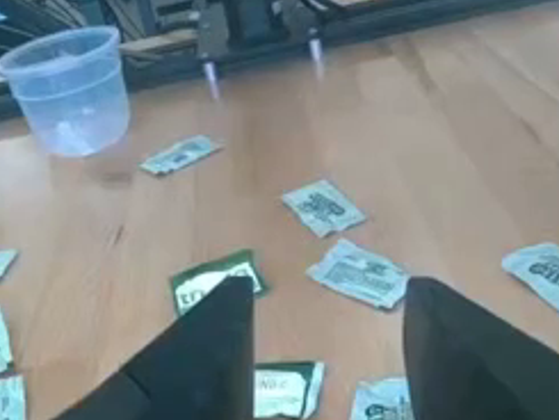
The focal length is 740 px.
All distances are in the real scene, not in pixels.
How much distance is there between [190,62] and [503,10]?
31.5cm

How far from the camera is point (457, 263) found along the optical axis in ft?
1.306

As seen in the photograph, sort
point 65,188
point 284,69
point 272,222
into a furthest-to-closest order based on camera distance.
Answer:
point 284,69 → point 65,188 → point 272,222

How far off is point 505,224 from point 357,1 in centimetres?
47.5

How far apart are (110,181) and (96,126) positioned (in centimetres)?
6.8

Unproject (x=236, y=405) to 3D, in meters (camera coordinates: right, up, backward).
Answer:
(-0.005, -0.021, -0.079)

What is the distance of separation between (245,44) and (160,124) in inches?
5.57

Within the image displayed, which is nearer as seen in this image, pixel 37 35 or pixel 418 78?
pixel 418 78

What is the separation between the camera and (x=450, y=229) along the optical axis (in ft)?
1.401

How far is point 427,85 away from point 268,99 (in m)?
0.139

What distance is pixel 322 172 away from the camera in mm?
516

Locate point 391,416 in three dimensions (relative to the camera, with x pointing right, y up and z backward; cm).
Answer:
(4.7, -8.6, -31.4)

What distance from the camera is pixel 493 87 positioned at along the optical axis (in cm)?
58.2

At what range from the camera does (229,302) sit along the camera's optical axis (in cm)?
9.2

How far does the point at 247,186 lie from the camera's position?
0.521 meters

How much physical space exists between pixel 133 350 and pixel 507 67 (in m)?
0.396

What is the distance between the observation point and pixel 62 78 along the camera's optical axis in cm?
58.1

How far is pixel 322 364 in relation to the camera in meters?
0.349

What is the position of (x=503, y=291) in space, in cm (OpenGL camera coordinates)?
(11.0, -4.0, -37.1)

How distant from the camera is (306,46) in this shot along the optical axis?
73.0 cm

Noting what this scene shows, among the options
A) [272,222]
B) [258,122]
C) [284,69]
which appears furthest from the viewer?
[284,69]

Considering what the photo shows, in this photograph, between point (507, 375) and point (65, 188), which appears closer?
point (507, 375)

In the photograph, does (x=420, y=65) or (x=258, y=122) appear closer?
(x=258, y=122)
